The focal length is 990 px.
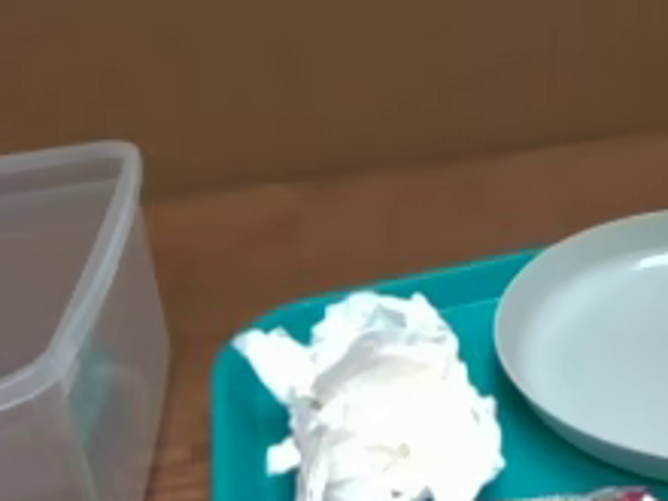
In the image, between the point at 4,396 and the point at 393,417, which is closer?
the point at 4,396

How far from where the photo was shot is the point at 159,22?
0.60 m

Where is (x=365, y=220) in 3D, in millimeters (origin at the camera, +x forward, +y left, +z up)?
(567, -20, 17)

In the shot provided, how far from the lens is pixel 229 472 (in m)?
0.37

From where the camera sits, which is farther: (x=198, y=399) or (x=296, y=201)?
(x=296, y=201)

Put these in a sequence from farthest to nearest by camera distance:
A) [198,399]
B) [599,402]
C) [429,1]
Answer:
[429,1] > [198,399] > [599,402]

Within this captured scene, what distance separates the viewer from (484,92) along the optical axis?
60.5cm

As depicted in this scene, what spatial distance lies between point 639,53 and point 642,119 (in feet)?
0.14

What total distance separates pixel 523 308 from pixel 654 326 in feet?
0.19

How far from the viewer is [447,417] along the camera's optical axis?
34.1 centimetres

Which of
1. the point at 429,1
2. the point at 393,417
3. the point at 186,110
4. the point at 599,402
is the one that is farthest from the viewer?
the point at 186,110

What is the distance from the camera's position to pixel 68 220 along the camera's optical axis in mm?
441

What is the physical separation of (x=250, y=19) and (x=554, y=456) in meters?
0.34

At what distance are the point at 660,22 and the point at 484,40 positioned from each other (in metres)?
0.11

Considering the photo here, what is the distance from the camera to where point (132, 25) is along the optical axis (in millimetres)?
601

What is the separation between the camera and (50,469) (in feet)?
0.99

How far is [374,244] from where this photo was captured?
0.54 m

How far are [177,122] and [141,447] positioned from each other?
282mm

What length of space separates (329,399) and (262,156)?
31.8 centimetres

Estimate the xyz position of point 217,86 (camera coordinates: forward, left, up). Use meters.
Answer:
(0.614, 0.066, 0.098)

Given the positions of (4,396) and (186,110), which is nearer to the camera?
(4,396)

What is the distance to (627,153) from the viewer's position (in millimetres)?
588

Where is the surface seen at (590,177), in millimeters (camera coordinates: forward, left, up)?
(566, -151, 43)
